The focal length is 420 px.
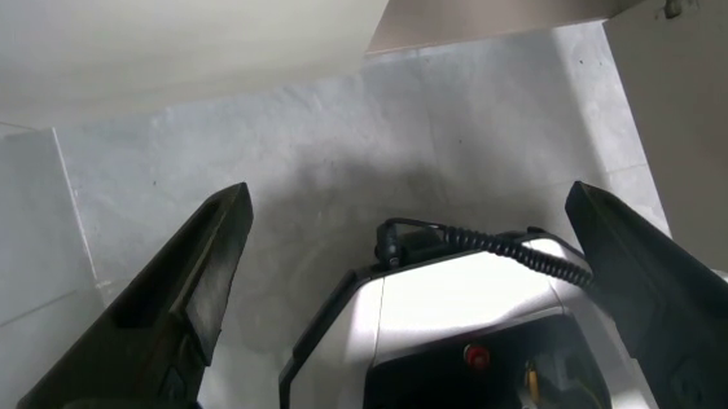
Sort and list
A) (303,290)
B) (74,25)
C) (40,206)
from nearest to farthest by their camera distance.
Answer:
(74,25) < (40,206) < (303,290)

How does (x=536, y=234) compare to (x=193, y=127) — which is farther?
(x=193, y=127)

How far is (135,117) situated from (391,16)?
15.60 inches

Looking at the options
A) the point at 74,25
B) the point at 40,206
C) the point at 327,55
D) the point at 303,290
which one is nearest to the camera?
the point at 74,25

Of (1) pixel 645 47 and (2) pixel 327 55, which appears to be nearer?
(2) pixel 327 55

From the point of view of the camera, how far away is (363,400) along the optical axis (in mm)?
464

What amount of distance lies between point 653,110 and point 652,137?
4.3cm

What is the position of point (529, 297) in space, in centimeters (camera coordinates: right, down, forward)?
(19.2, 10.8, 48.2)

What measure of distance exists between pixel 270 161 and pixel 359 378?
36.2 centimetres

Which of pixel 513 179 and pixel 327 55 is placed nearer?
pixel 327 55

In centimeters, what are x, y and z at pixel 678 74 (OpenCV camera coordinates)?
(41.1, -17.1, 53.9)

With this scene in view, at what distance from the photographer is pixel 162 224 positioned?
25.58 inches

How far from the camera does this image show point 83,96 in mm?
385

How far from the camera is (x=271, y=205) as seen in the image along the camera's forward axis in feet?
2.211

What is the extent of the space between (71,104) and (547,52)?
0.686 metres

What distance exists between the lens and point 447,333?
1.552 ft

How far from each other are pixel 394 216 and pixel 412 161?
0.097 metres

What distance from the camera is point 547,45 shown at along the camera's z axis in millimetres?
720

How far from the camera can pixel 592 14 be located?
587 mm

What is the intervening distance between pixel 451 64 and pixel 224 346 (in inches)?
22.95

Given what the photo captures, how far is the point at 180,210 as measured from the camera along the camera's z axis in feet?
2.139

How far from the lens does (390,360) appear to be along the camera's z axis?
46.7cm

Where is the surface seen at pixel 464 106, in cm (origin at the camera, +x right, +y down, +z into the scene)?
(16.7, -16.3, 70.7)
